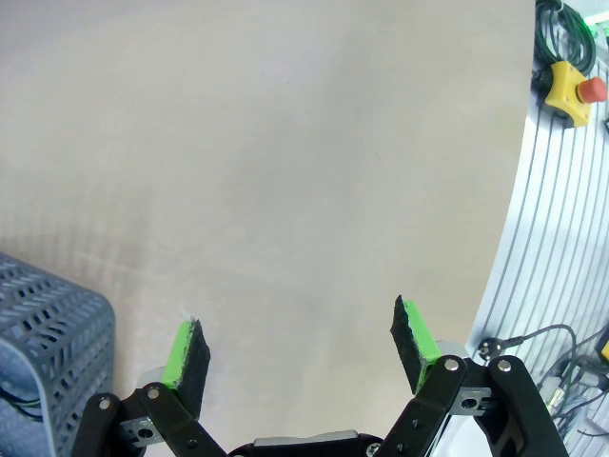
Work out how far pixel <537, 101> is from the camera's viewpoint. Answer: 410 mm.
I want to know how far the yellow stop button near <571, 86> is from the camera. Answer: 355 mm.
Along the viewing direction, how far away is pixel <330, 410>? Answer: 279 mm.
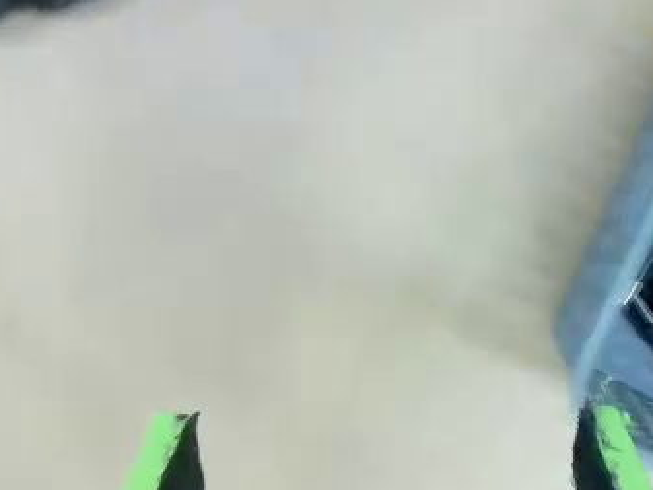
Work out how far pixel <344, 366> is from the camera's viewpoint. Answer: 354 mm.
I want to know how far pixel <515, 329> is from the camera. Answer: 339 mm.
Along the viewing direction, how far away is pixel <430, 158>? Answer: 343 mm.
